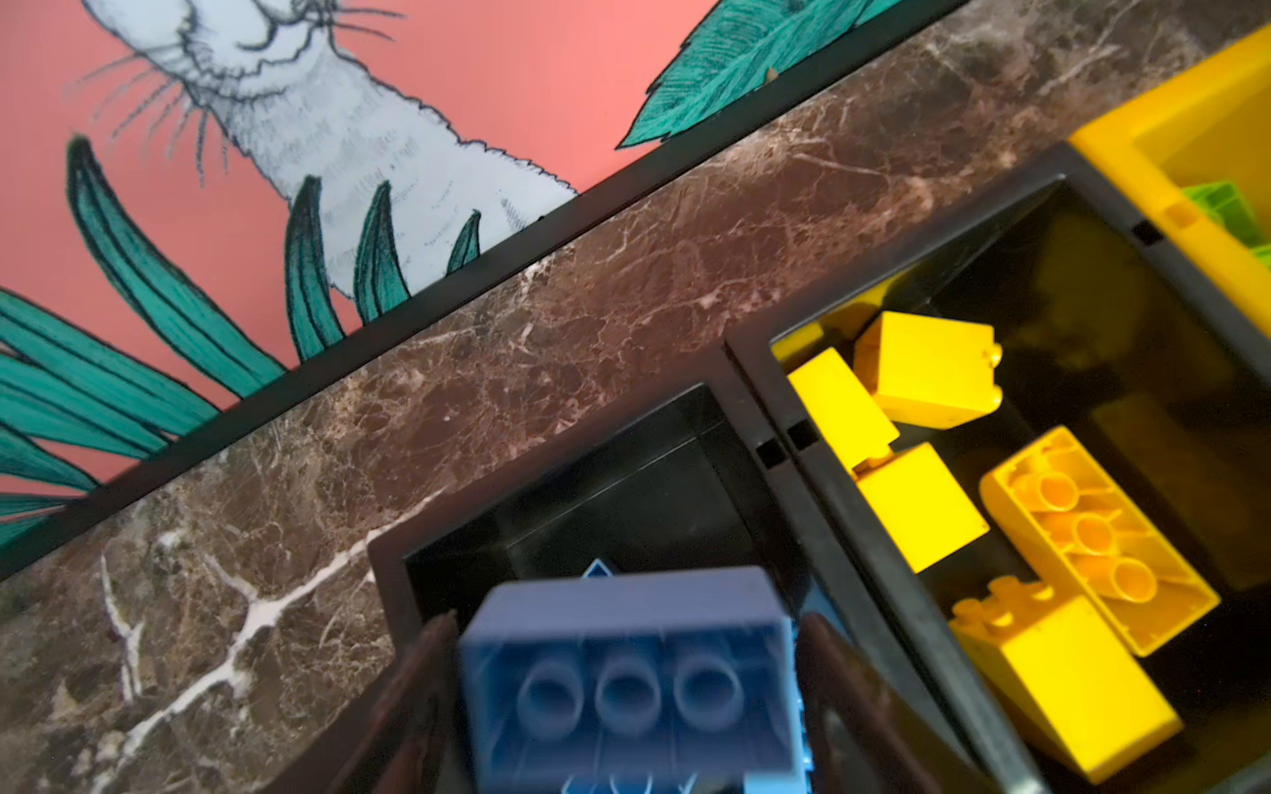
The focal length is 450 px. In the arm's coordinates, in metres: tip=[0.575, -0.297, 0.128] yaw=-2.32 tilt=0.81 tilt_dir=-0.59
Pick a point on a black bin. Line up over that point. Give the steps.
Black bin: pixel (1136, 359)
Where the gripper would land: (618, 640)
Offset right in the picture ≈ 0.155 m
Offset up in the picture ≈ 0.067 m
Picture right, in the arm's axes = (cos(yaw), sin(yaw)) = (cos(-2.32), sin(-2.32)) = (-0.681, -0.732)
Picture up, in the arm's axes = (-sin(yaw), cos(yaw)) = (0.732, -0.681)
Move = offset right · picture right + offset up · picture up = 0.155 · (-0.681, -0.732) + 0.067 · (0.732, -0.681) = (-0.057, -0.159) m
Goal = tip + move = (0.575, -0.297) + (-0.057, -0.159) = (0.518, -0.456) m
Distance to move = √((-0.057)² + (-0.159)²) = 0.169 m
Lined up to begin with (within 0.02 m)? 0.169 ≥ 0.02, so no
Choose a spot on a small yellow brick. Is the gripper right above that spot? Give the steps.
Small yellow brick: pixel (920, 503)
Where the gripper would land: (618, 640)
Offset right in the picture ≈ 0.095 m
Offset up in the picture ≈ 0.030 m
Picture right, in the arm's axes = (cos(yaw), sin(yaw)) = (cos(-2.32), sin(-2.32)) = (-0.681, -0.732)
Picture up, in the arm's axes = (-sin(yaw), cos(yaw)) = (0.732, -0.681)
Move = offset right · picture right + offset up · picture up = 0.095 · (-0.681, -0.732) + 0.030 · (0.732, -0.681) = (-0.043, -0.090) m
Goal = tip + move = (0.575, -0.297) + (-0.043, -0.090) = (0.532, -0.387) m
Distance to move = √((-0.043)² + (-0.090)²) = 0.100 m
Lined up (within 0.02 m)? 0.100 ≥ 0.02, so no
